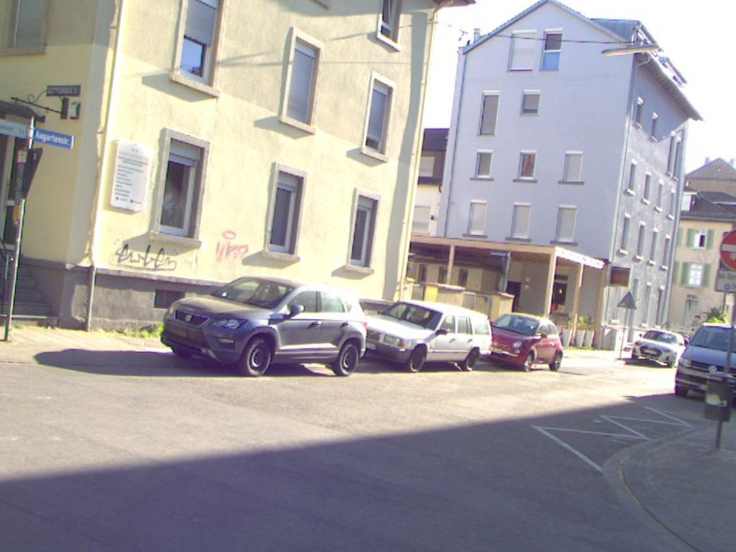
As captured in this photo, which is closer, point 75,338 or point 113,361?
point 113,361

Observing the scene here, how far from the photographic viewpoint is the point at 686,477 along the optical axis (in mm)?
8992

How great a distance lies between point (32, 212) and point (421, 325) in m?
8.76

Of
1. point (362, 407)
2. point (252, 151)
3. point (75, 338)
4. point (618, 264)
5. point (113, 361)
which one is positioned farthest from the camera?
point (618, 264)

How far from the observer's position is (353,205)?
67.3 feet

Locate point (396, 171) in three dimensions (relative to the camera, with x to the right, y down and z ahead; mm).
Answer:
(790, -2817, 22100)

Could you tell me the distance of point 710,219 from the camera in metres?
63.9

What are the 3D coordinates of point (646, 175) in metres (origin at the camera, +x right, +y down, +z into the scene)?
(14.60, -5.11, 42.24)

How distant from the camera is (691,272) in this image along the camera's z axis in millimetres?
65054

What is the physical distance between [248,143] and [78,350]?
6604mm

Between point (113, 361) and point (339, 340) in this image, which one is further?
point (339, 340)

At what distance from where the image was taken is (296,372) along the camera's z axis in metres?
14.5

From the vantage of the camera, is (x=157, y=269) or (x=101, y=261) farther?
(x=157, y=269)

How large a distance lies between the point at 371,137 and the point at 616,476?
45.2ft

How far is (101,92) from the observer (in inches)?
542

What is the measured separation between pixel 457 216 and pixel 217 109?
27273 millimetres

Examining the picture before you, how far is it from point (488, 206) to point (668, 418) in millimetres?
26689

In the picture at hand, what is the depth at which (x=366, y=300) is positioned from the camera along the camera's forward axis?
69.6 feet

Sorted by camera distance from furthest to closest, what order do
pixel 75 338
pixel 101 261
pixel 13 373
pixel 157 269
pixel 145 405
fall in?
pixel 157 269
pixel 101 261
pixel 75 338
pixel 13 373
pixel 145 405

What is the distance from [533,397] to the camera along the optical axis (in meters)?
15.6

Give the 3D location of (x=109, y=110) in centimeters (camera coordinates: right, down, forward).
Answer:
(-466, -287, 1388)

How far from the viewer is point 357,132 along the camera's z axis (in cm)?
2032

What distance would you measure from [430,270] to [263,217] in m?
22.6
